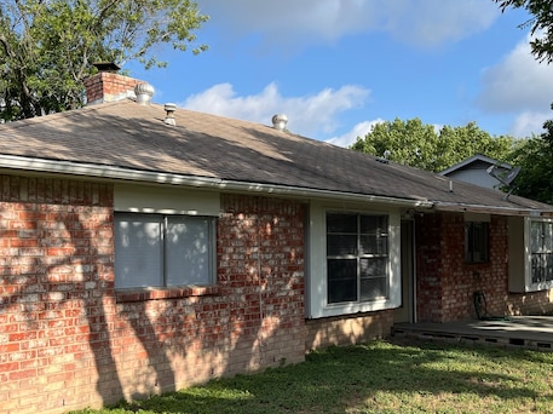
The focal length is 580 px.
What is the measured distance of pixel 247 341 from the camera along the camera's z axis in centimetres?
828

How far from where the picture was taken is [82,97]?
25.8 meters

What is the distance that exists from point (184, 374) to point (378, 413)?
8.34 ft

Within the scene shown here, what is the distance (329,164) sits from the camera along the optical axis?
11896 mm

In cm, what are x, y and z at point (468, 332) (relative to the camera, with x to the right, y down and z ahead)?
(367, 240, 1116)

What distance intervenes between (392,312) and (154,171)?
22.9 ft

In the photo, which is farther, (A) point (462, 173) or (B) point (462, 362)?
(A) point (462, 173)

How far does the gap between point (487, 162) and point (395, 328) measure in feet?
52.9

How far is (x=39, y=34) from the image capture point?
24530 millimetres

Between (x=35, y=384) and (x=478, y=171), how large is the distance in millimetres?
23835

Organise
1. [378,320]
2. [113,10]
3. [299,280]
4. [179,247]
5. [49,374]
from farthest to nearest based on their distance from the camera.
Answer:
[113,10]
[378,320]
[299,280]
[179,247]
[49,374]

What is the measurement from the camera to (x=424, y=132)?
180 ft

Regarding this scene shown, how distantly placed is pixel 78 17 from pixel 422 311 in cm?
1985

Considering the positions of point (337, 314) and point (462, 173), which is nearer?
point (337, 314)

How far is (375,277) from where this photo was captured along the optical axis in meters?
10.9

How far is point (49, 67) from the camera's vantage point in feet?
82.6

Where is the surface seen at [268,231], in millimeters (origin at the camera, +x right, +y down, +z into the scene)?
(-131, 378, 8761)

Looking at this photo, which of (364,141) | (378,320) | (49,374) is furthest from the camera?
(364,141)

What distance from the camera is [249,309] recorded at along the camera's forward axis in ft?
27.4

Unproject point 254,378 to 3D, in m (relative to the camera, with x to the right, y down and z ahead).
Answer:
(-0.30, 2.39, 7.98)

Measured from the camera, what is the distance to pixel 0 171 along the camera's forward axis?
578 cm

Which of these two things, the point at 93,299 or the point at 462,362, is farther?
the point at 462,362

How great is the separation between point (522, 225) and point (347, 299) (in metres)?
6.92
